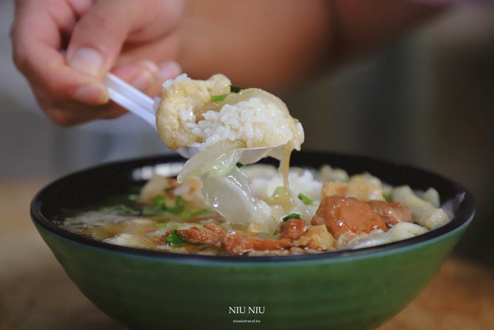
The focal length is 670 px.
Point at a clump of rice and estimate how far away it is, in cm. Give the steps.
Location: (243, 125)
Endpoints: (181, 123), (301, 127)
Span in pixels = sqrt((301 - 181)^2 + (127 - 123)^2) = 120 px
Actual span ≈ 5.0 cm
Distance = focal length * actual span / span in pixels = 670 * 5.0 / 120 = 27.9 cm
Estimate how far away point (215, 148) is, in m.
0.282
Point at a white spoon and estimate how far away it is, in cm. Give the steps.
Location: (148, 115)
Endpoints: (102, 81), (255, 161)
Span in pixels = sqrt((255 - 102)^2 + (161 - 81)^2) = 173 px
Actual span ≈ 8.4 cm
Distance = focal length * actual span / span in pixels = 670 * 8.4 / 173 = 32.5 cm
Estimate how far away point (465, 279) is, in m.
0.346
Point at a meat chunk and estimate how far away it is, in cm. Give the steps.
Location: (347, 217)
Endpoints: (316, 211), (385, 223)
Span in pixels = sqrt((385 - 316)^2 + (223 - 211)^2) = 70 px
Actual span ≈ 2.8 cm
Distance = focal length * actual span / span in pixels = 670 * 2.8 / 70 = 26.8 cm
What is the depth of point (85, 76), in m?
0.325
